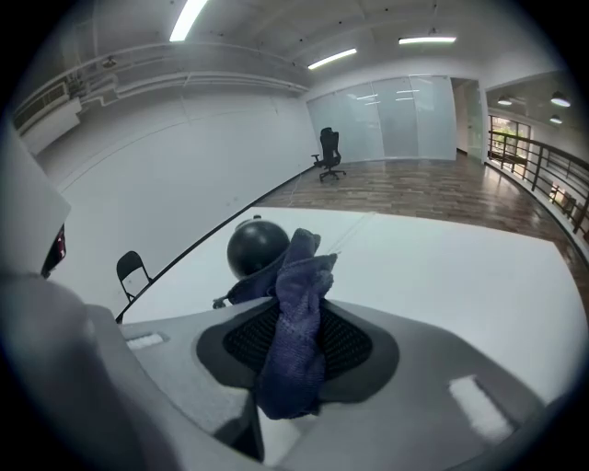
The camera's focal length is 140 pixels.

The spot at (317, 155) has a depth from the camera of 2.71m.
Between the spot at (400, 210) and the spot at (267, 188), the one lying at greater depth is the spot at (267, 188).
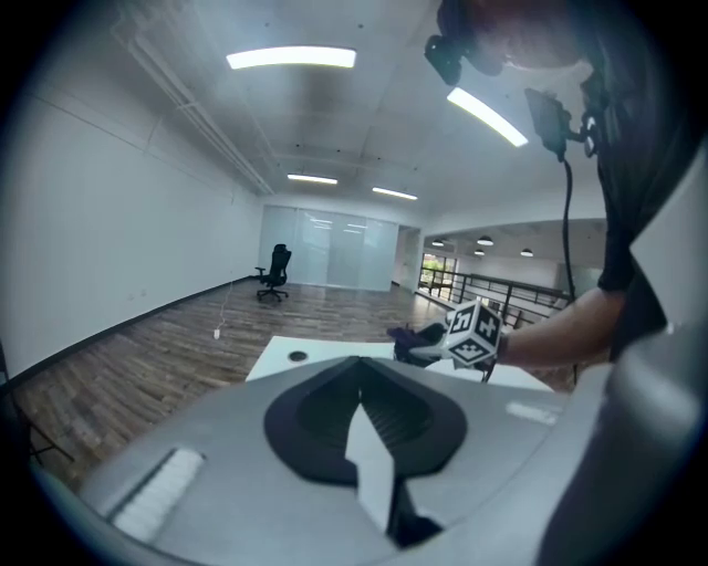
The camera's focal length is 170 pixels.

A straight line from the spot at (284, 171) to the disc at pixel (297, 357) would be 4.45m long.
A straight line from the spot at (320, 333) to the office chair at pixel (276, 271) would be 1.54m long.
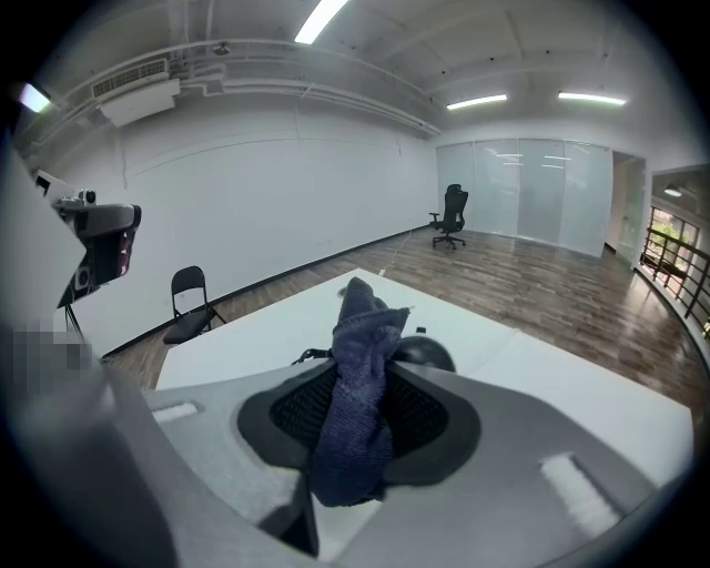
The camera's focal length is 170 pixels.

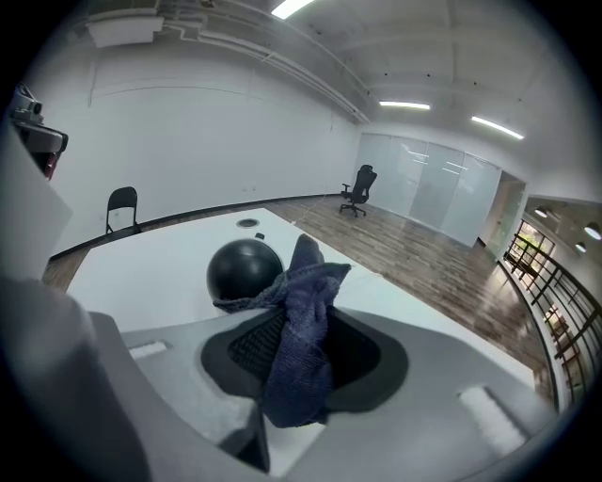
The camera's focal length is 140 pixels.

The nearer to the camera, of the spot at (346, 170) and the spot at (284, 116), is the spot at (284, 116).
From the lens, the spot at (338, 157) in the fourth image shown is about 3.75m away.
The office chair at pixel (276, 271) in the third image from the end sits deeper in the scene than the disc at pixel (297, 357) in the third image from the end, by 2.43m.
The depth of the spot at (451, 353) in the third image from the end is 0.26m.
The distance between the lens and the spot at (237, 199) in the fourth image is 2.54m.
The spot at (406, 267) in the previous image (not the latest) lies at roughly 2.26m from the camera.
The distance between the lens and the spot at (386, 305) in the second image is 3.59m.
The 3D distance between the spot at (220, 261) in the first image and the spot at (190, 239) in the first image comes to 2.52m.
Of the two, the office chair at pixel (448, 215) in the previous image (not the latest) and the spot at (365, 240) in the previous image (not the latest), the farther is the spot at (365, 240) in the previous image (not the latest).
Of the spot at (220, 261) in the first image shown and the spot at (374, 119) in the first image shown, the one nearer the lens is the spot at (220, 261) in the first image shown.
